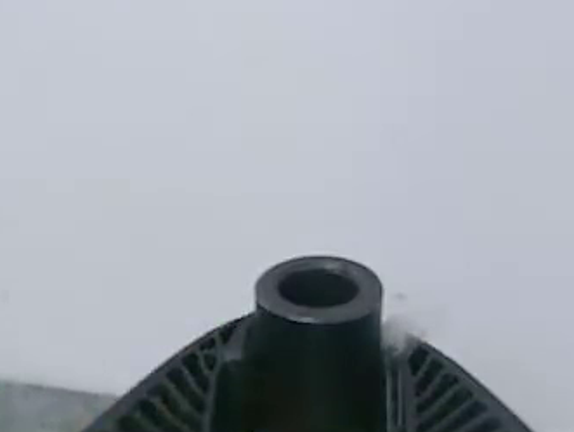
Estimate depth: the black sleeve seen at <318, 387>.
0.112 m
depth from camera for the spot at <156, 125>
0.308 m
Tell me how far into the scene the spot at <70, 366> sits, measured from the camera.
0.358 m
Compute the depth of the spot at <274, 16> in camera coordinates.
0.283 m
Guess how far the spot at <382, 176> is from the lens.
0.300 m
Could you estimate how far the spot at <274, 195> is from the camera?
0.311 m
